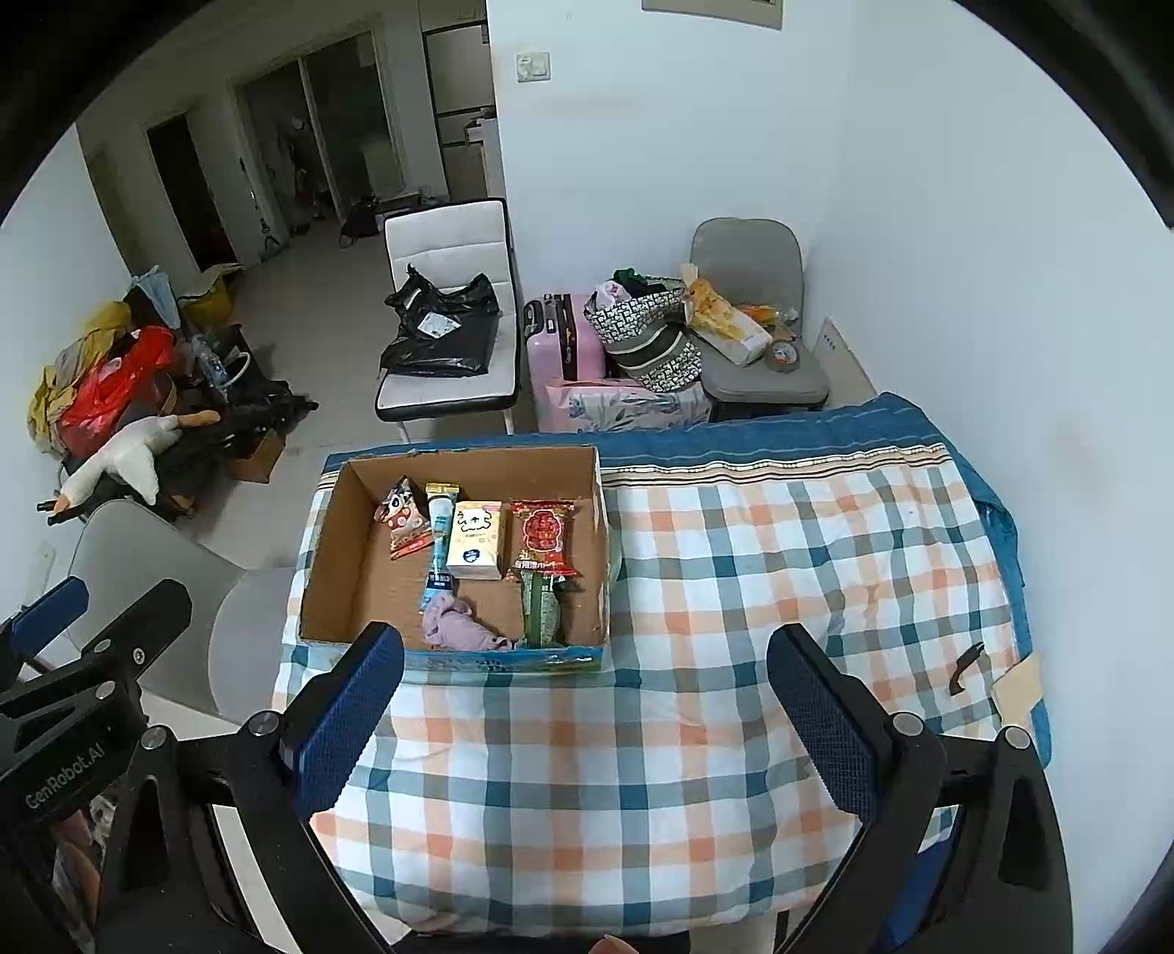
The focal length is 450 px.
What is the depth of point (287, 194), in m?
3.188
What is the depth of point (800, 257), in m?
1.203
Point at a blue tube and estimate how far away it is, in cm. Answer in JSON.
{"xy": [438, 550], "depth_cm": 54.5}
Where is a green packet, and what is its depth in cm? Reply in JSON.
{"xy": [542, 610], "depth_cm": 48.0}
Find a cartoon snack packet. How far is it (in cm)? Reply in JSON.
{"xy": [401, 515], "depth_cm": 55.5}
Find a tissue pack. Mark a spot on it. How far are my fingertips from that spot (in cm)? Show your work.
Where the fingertips would meet: at (587, 622), depth ≈ 12.9 cm
Tissue pack: at (475, 540), depth ≈ 54.5 cm
Forward = object depth - fingertip depth = 54.5 - 12.9 = 41.6 cm
Right of the fingertips ≈ -13.4 cm
Down from the fingertips ≈ 1.6 cm
Straight-line distance = sqrt(forward^2 + right^2 + down^2) = sqrt(41.6^2 + (-13.4)^2 + 1.6^2) = 43.7 cm
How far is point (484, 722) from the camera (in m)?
0.450
